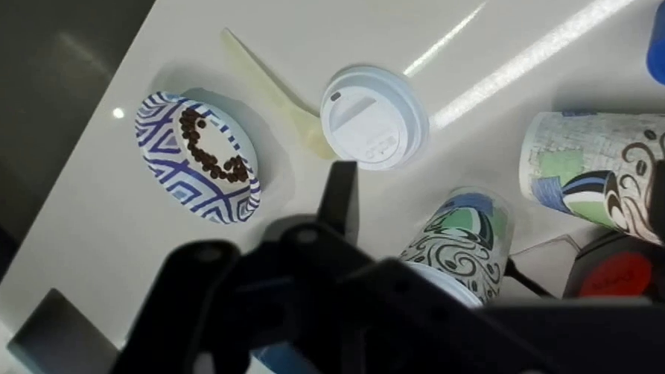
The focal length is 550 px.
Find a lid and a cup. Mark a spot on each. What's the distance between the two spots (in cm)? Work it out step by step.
Lid: pixel (374, 115), depth ≈ 42.6 cm
Cup: pixel (456, 253), depth ≈ 36.8 cm
Difference in the image plane ≈ 11.0 cm
Depth difference = 42.6 - 36.8 = 5.8 cm
Total distance = √(difference in the image plane² + depth difference²) = √(11.0² + 5.8²) = 12.4 cm
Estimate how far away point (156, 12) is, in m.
0.505
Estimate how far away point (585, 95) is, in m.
0.367
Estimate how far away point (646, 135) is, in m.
0.302
